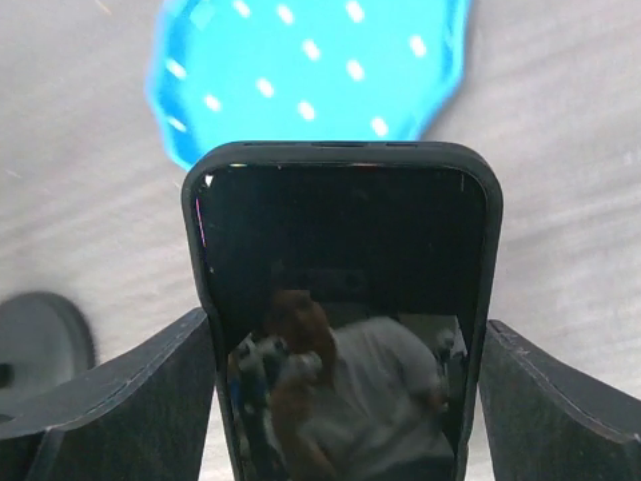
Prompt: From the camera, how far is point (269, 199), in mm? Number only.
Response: 123

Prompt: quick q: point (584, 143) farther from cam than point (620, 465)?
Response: yes

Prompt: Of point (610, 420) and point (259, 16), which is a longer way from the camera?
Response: point (259, 16)

